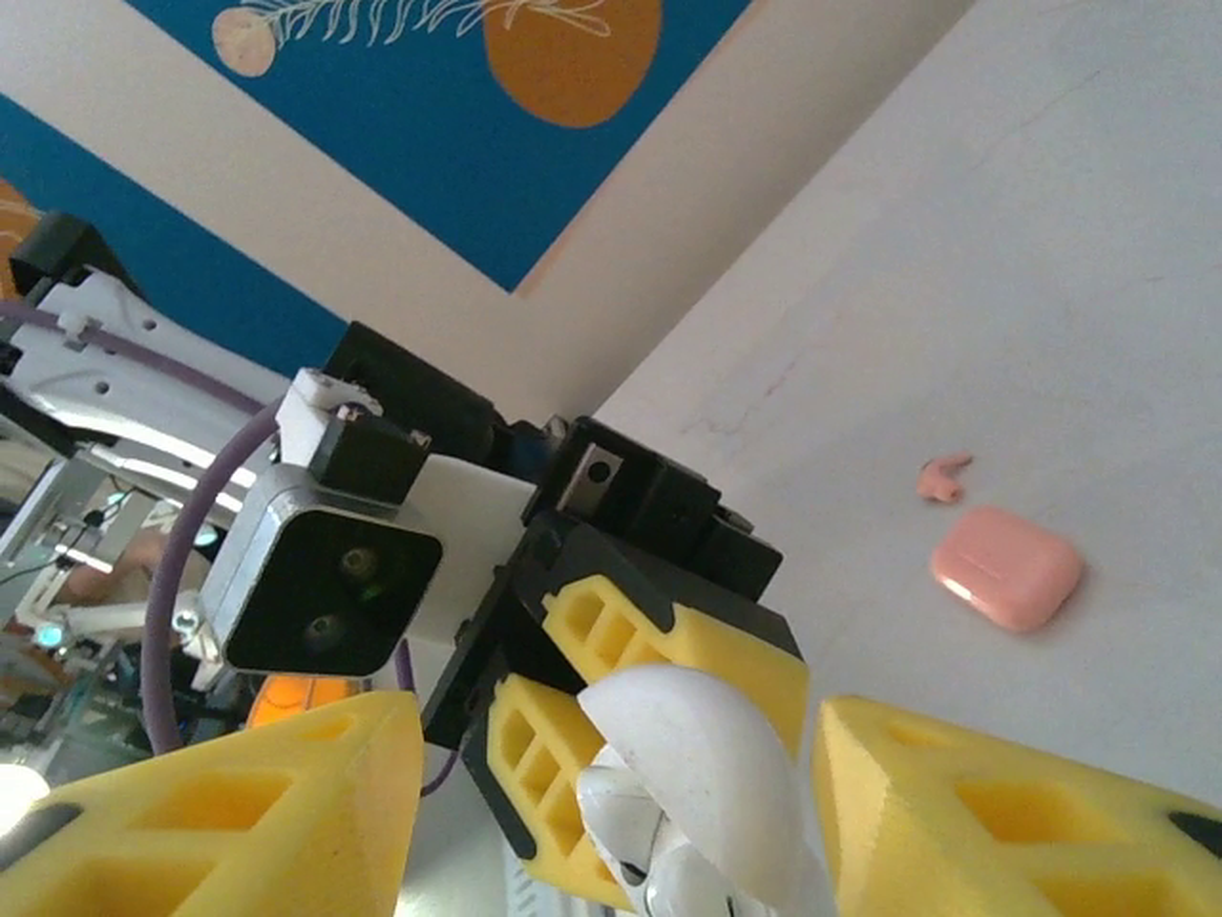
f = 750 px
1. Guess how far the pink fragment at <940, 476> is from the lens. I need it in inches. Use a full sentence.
The camera is separated from the pink fragment at <940, 476> by 15.1 inches.
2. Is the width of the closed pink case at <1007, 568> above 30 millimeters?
Yes.
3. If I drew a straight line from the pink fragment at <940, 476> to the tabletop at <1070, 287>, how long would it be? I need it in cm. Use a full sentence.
The estimated distance from the tabletop at <1070, 287> to the pink fragment at <940, 476> is 12.6 centimeters.
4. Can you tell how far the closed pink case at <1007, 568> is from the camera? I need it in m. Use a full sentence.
The camera is separated from the closed pink case at <1007, 568> by 0.320 meters.
